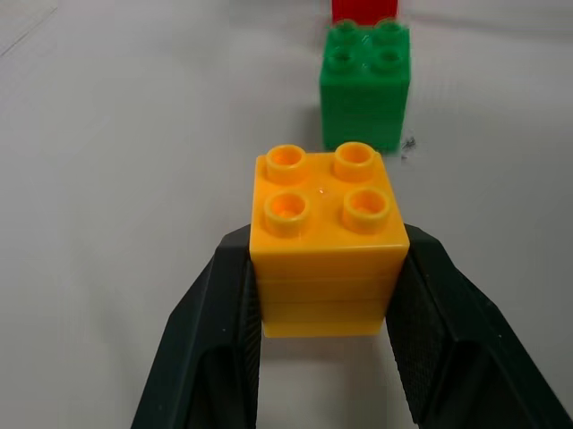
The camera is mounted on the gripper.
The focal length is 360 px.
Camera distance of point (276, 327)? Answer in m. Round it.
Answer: Approx. 0.09 m
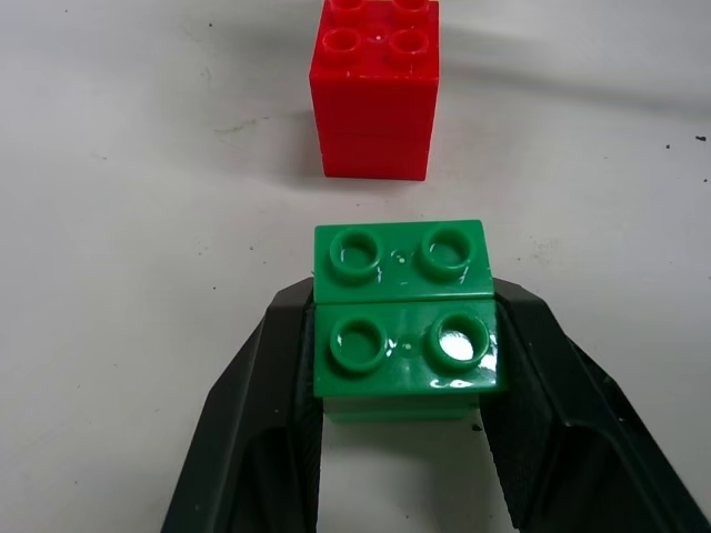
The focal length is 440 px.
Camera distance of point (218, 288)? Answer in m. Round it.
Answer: Approx. 0.11 m
